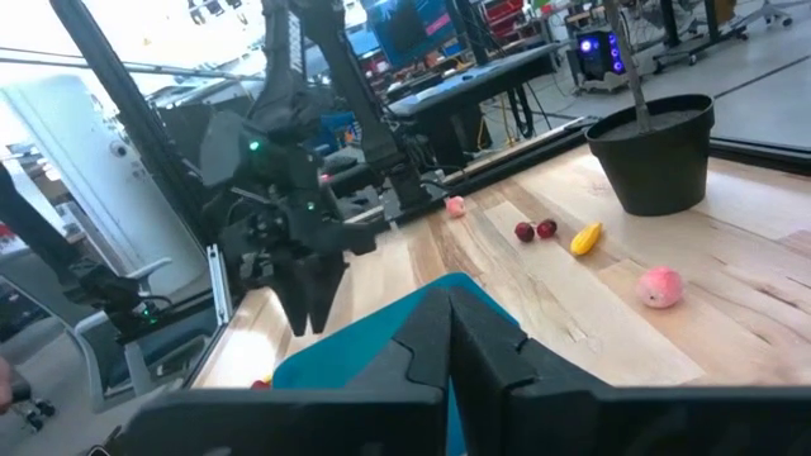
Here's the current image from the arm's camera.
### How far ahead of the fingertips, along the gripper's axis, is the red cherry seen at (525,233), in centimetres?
37.5

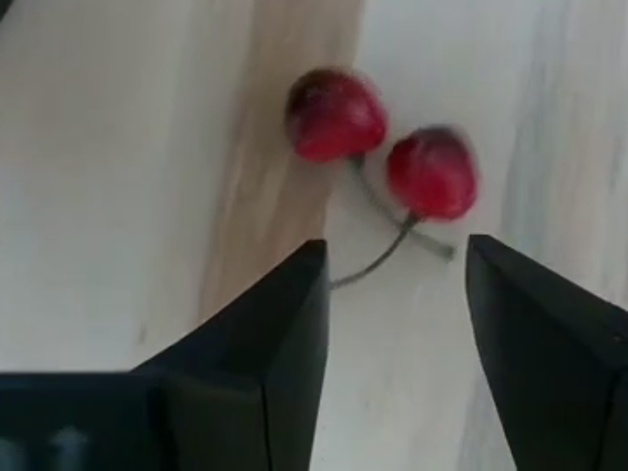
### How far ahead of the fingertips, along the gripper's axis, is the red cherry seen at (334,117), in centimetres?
2.8

